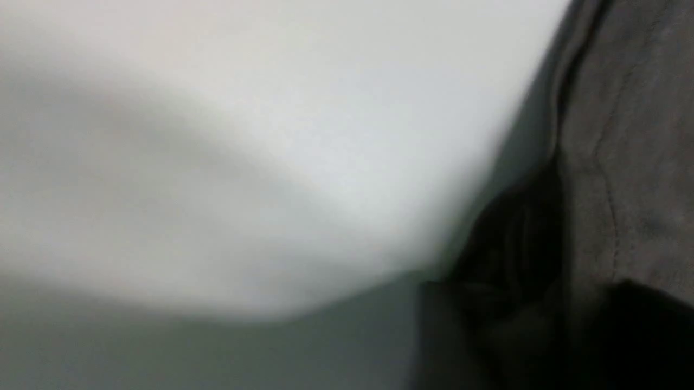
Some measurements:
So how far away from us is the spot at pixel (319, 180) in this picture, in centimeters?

approx. 10.4 cm

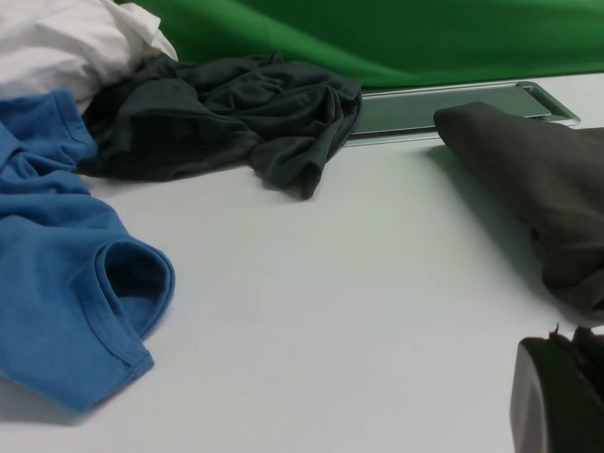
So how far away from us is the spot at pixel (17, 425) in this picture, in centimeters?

approx. 31.0 cm

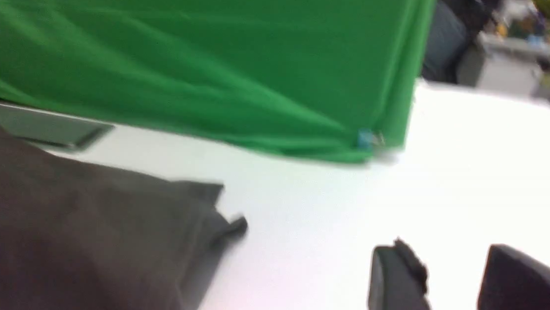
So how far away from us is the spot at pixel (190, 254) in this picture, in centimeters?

approx. 40.3 cm

